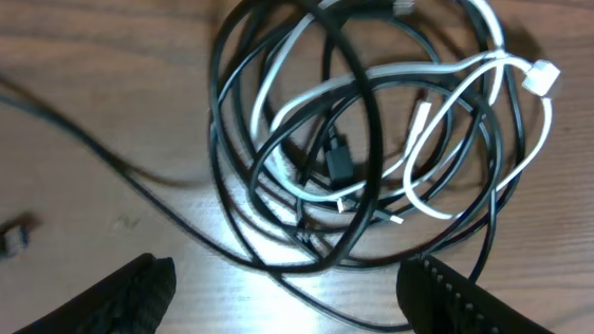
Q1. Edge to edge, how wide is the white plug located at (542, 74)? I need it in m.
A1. 0.014 m

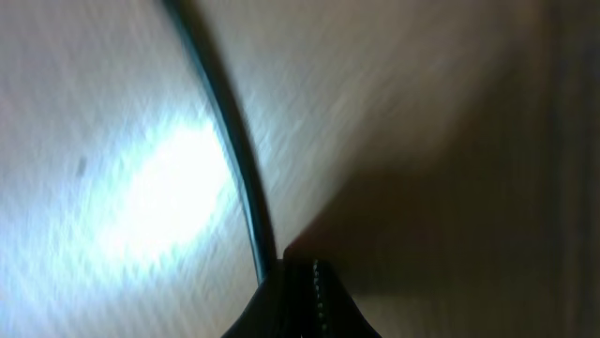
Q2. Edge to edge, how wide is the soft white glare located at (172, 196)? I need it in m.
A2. 0.026 m

